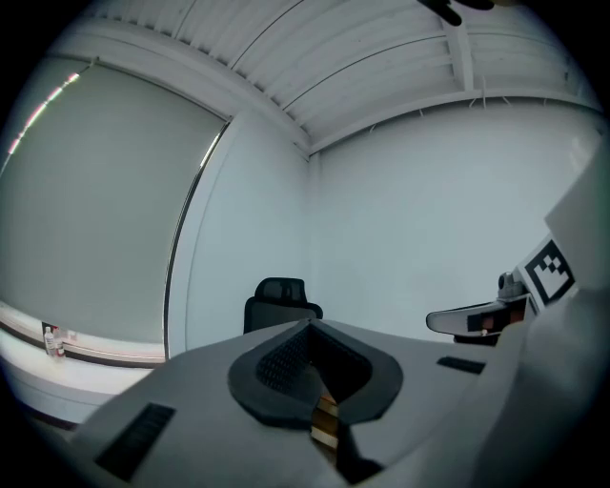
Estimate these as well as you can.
From the camera's point of view, is the surface at x=310, y=216 more than 1 m away?
Yes.
As seen in the photo, which lies farther from the camera: the surface at x=302, y=226 or the surface at x=291, y=273?
The surface at x=302, y=226.
Can you tell how far the surface at x=413, y=160 is from the camera?
1.0 m.
What distance separates the surface at x=291, y=273 from the surface at x=302, y=226?
0.5 m.
